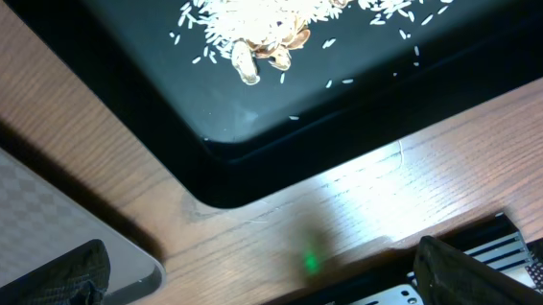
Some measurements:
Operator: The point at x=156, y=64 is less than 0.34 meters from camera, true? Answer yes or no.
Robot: Yes
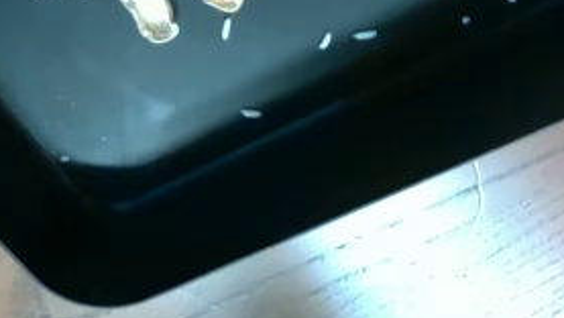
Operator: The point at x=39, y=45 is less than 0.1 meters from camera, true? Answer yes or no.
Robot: No
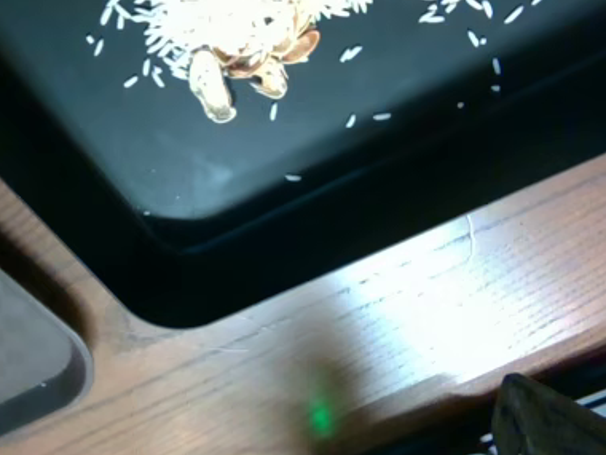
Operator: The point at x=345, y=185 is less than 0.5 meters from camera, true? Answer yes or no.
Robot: Yes
